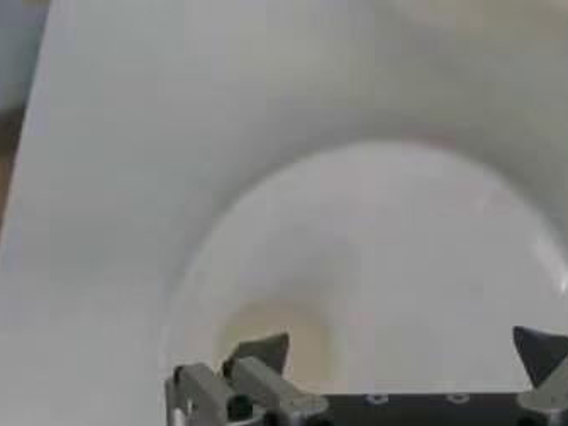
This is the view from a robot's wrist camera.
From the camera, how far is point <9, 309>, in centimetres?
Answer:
38.6 centimetres.
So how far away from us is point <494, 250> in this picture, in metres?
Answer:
0.402 metres.
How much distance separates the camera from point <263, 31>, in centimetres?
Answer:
39.7 centimetres.
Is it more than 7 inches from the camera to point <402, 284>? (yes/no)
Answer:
Yes.
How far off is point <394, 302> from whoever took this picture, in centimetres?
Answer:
40.3 centimetres.
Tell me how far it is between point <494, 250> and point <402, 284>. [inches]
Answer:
2.9 inches.
